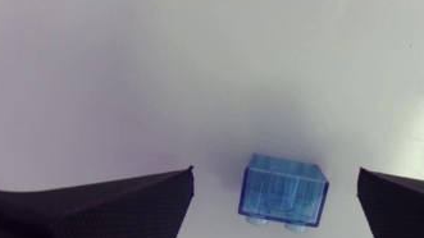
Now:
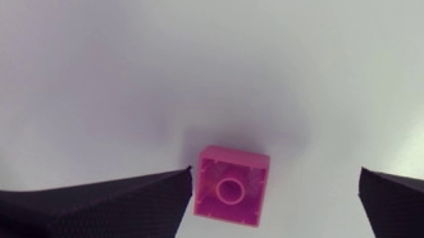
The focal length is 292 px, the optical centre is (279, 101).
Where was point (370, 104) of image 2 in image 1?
[218, 234]
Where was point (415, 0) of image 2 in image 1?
[240, 110]
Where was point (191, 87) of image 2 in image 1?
hidden
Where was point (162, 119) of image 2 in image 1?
out of view
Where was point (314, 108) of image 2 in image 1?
out of view
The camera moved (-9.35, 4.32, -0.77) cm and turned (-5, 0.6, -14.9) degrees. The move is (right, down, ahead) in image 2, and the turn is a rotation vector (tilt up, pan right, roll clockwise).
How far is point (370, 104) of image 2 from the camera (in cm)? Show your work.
Match in image 1: (218, 234)
Lens distortion: too large to triangulate
Depth by eye ≈ 14.6 cm
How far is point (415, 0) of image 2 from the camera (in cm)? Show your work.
Match in image 1: (240, 110)
Lens distortion: too large to triangulate
Depth by eye ≈ 14.2 cm
